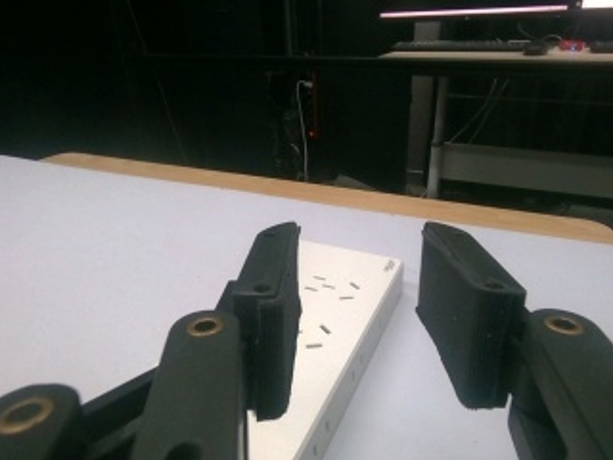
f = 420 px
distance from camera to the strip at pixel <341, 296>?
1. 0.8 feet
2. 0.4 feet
1
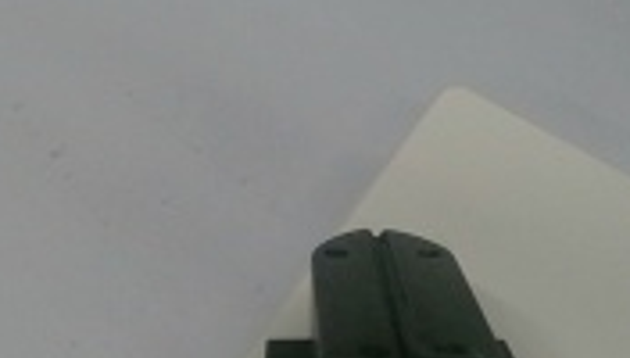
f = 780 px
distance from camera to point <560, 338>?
0.4 feet
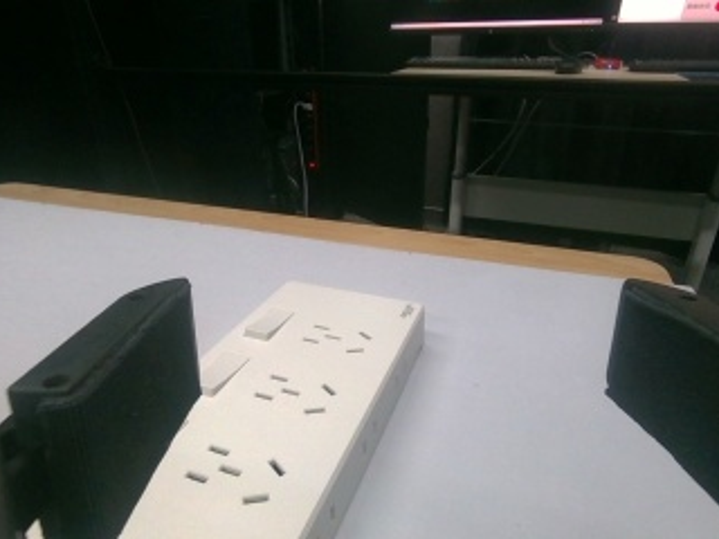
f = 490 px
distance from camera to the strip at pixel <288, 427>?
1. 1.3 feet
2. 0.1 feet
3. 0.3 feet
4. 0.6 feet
4
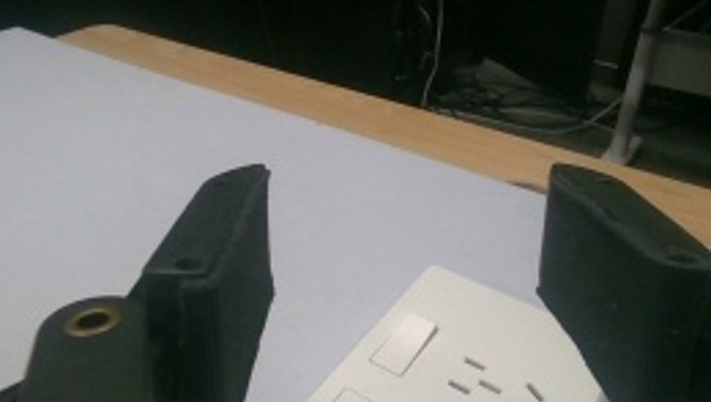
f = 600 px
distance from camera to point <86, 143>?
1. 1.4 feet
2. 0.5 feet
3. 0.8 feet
1
